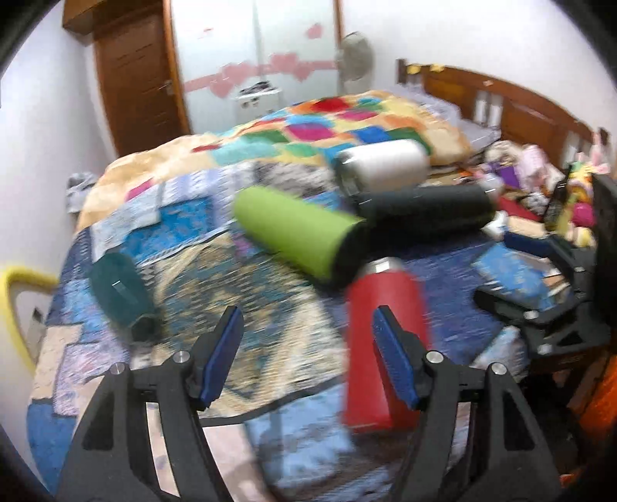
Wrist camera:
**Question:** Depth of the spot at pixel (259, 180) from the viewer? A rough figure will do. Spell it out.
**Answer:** fifty-one centimetres

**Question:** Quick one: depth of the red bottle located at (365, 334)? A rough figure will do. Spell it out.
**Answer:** twelve centimetres

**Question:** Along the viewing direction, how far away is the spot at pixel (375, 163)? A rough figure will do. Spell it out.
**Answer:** twenty-eight centimetres

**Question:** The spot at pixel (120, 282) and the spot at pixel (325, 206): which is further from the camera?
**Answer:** the spot at pixel (325, 206)

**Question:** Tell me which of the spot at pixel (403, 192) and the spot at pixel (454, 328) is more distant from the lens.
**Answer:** the spot at pixel (403, 192)

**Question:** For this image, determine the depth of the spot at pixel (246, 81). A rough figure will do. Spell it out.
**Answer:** one hundred fifty-eight centimetres

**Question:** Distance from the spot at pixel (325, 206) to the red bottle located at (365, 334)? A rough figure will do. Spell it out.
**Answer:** twenty-five centimetres

